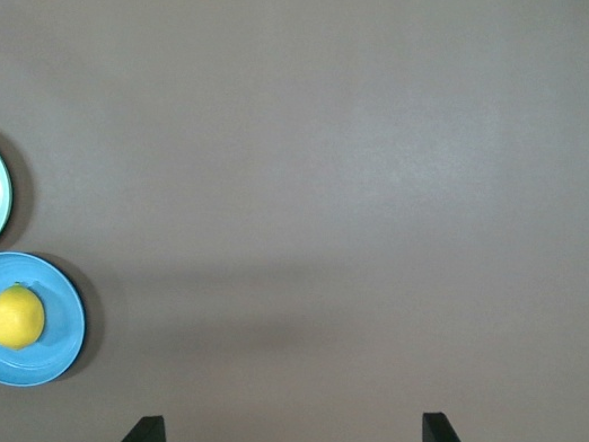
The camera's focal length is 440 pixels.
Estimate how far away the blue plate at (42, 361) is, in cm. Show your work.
Real size ≈ 19.5 cm
Edge pixels: (22, 254), (22, 386)
Apparent size = 386 - 254 = 132 px
Depth = focal length × real size / apparent size = 440 × 19.5 / 132 = 65.0 cm
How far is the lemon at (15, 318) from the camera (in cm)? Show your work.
Real size ≈ 8.0 cm
Edge pixels: (2, 346), (30, 290)
Apparent size = √((30 - 2)² + (346 - 290)²) = 63 px
Depth = focal length × real size / apparent size = 440 × 8.0 / 63 = 55.9 cm
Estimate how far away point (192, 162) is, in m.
0.606
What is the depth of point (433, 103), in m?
0.584
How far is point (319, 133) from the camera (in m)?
0.595
